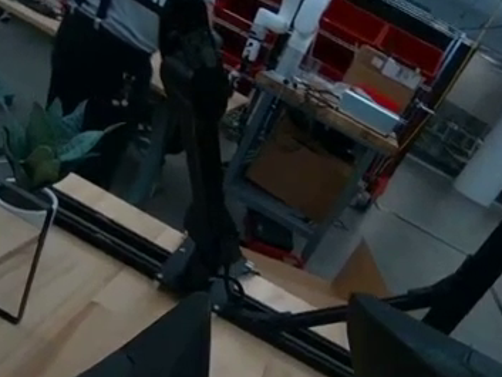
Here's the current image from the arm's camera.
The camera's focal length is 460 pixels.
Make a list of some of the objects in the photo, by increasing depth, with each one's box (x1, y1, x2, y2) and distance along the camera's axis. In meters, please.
- cardboard box: [247, 117, 353, 222], 2.710 m
- cardboard box: [343, 46, 422, 111], 2.953 m

